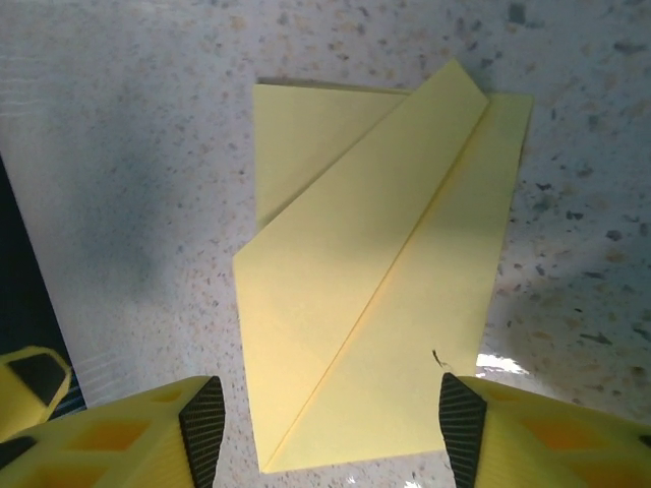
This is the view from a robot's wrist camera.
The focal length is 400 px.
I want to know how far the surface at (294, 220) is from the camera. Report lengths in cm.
13.9 centimetres
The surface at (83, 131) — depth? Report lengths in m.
0.286 metres
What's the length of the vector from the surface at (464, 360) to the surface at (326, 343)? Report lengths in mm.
54 millimetres
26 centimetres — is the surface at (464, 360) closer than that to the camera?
yes
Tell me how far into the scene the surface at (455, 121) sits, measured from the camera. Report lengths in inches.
3.6 inches
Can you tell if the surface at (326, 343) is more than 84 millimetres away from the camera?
yes
